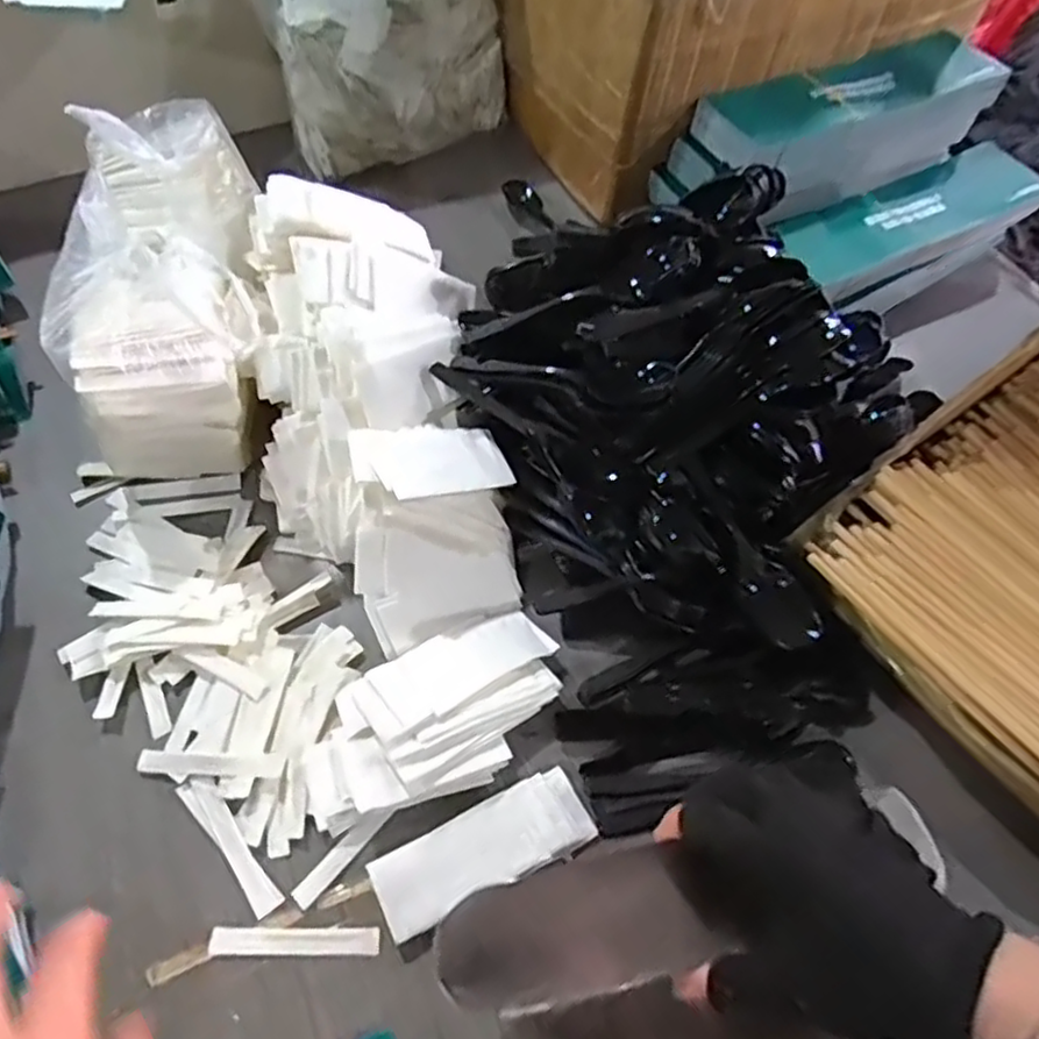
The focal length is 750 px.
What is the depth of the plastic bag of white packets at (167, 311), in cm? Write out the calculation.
Opposite edges: (157, 103), (157, 477)
Actual span ≈ 28.1 cm
Apparent span = 477 - 103 = 374 px
Distance = focal length × actual span / apparent span = 750 × 28.1 / 374 = 56.4 cm
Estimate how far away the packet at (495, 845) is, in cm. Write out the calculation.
Opposite edges: (380, 908), (580, 798)
Actual span ≈ 13.1 cm
Apparent span = √((580 - 380)² + (908 - 798)²) = 228 px
Distance = focal length × actual span / apparent span = 750 × 13.1 / 228 = 43.1 cm
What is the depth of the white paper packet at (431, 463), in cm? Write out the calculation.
Opposite edges: (352, 468), (505, 458)
Actual span ≈ 9.8 cm
Apparent span = √((505 - 352)² + (468 - 458)²) = 153 px
Distance = focal length × actual span / apparent span = 750 × 9.8 / 153 = 48.0 cm
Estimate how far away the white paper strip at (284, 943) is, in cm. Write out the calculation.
Opposite edges: (208, 941), (379, 940)
Actual span ≈ 9.4 cm
Apparent span = √((379 - 208)² + (941 - 940)²) = 171 px
Distance = focal length × actual span / apparent span = 750 × 9.4 / 171 = 41.2 cm
